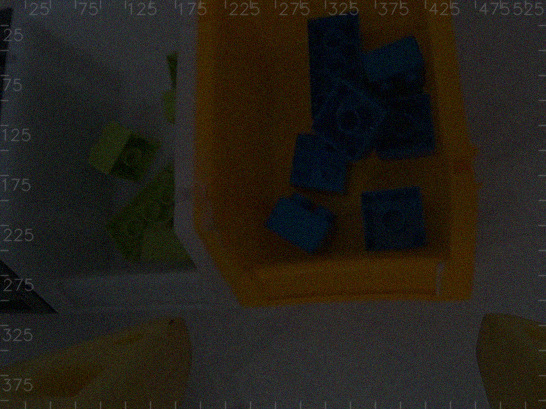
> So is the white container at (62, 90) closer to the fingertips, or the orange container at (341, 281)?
The orange container
